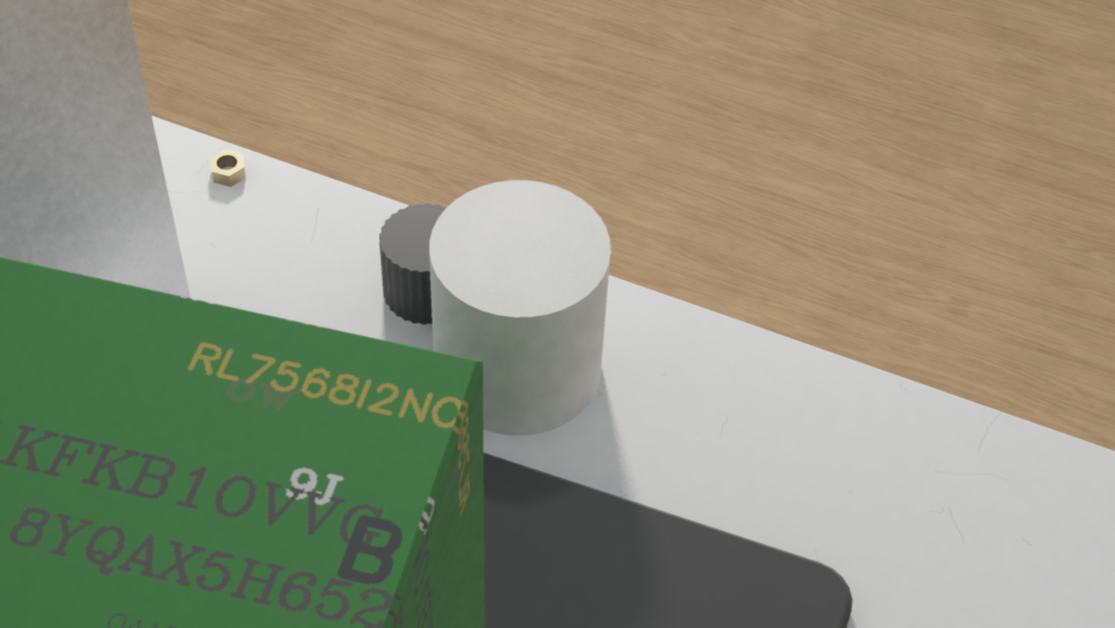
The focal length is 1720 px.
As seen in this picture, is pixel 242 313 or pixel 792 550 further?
pixel 792 550

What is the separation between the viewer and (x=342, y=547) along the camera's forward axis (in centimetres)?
24.4

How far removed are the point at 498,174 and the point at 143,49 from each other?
37.0 cm

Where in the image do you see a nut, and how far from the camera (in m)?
(225, 162), 0.511 m

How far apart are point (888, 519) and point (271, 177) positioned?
0.205m

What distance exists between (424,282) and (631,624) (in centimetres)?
11.1

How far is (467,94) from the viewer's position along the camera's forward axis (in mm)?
1597

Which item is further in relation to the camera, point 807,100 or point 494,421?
point 807,100

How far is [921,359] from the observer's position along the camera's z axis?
141.7 cm

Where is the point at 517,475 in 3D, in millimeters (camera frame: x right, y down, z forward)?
(-10, 41, 437)

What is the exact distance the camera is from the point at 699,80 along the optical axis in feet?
5.307

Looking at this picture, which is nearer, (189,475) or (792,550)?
(189,475)

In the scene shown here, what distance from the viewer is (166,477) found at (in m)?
0.250

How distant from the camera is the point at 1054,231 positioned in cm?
151.1

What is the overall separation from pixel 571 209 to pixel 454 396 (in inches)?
7.18

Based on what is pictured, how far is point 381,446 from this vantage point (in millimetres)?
255

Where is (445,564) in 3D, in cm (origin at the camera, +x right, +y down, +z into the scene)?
(-1.8, 4.0, 27.2)

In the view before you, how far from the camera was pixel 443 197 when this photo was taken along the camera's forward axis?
1.515 meters
